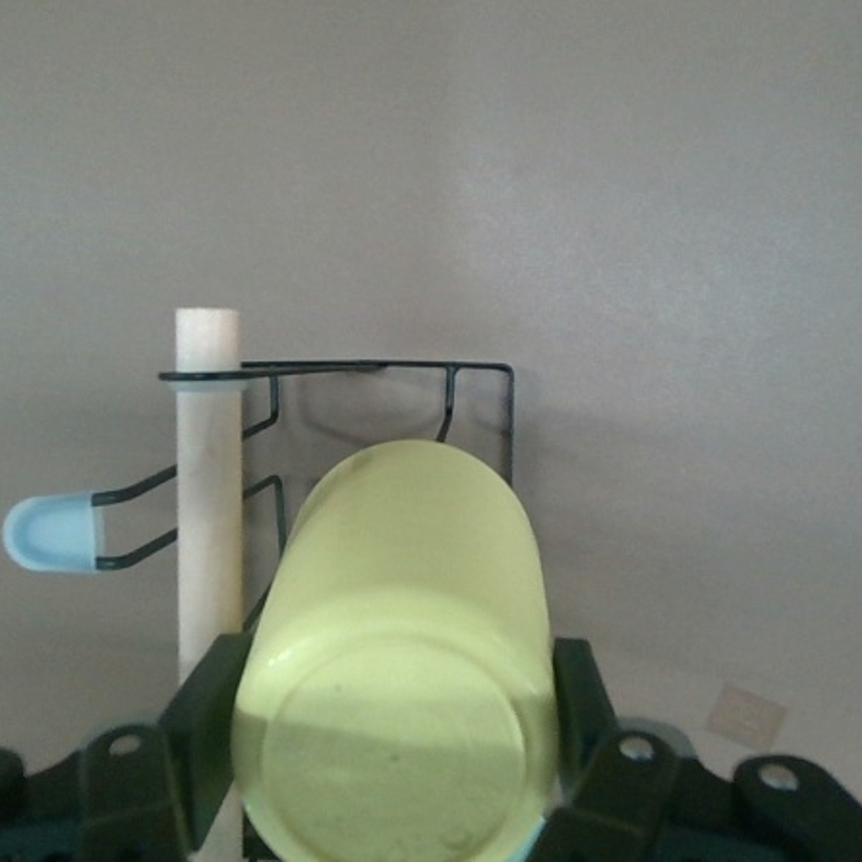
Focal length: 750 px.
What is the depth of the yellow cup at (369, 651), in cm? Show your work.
Physical span ≈ 5.3 cm
Edge pixels: (252, 651), (549, 651)
Apparent span = 549 - 252 = 297 px
Distance from the camera = focal length * physical span / apparent span = 750 * 5.3 / 297 = 13.4 cm
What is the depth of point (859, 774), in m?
0.323
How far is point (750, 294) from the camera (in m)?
0.316
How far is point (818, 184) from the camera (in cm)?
31.1
